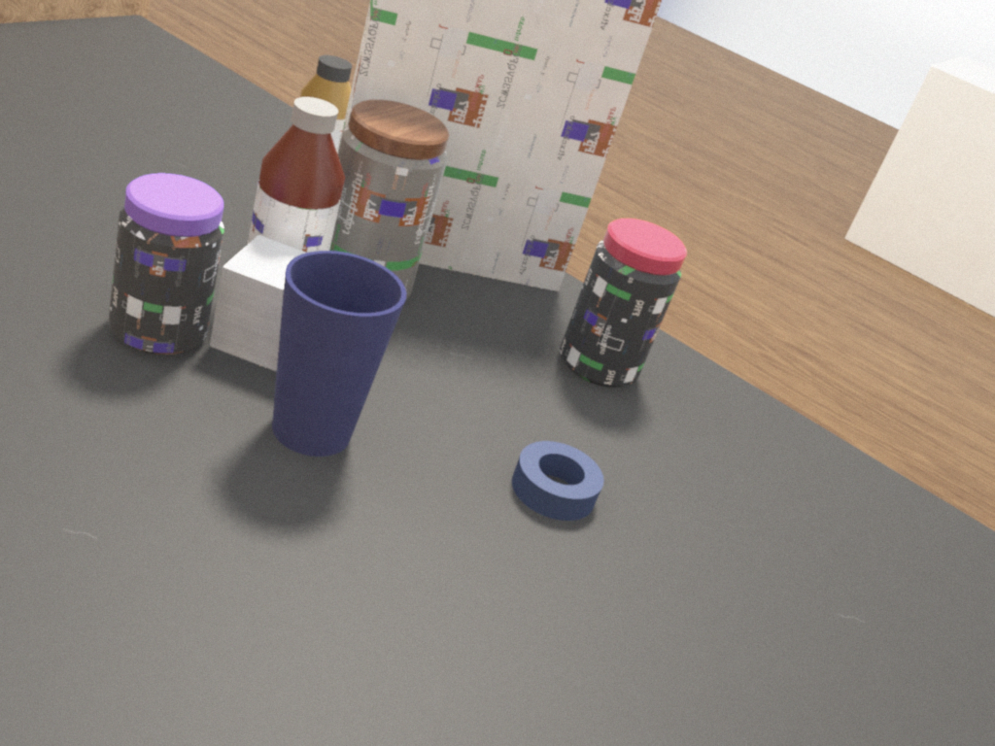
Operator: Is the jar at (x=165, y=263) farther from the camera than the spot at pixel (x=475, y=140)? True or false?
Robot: False.
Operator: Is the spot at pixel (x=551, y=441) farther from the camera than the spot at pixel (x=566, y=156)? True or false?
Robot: False.
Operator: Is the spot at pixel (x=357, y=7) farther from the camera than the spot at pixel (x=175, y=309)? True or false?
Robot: True.
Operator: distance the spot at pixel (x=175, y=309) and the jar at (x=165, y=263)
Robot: 1.4 in.
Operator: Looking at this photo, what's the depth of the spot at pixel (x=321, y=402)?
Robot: 26.3 in.
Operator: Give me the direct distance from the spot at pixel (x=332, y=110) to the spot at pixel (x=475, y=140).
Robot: 6.3 in.
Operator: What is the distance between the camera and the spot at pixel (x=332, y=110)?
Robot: 29.7 in.
